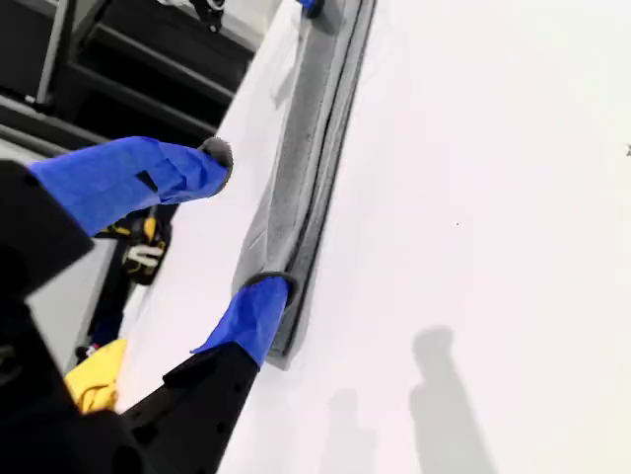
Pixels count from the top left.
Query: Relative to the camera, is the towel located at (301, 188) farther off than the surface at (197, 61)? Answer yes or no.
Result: No
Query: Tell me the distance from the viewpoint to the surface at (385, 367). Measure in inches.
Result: Around 8 in
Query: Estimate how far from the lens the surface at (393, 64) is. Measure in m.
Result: Around 0.29 m
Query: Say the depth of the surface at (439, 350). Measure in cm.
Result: Around 17 cm
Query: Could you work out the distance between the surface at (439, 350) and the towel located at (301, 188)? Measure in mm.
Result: Around 154 mm
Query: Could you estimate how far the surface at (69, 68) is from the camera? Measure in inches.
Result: Around 56 in
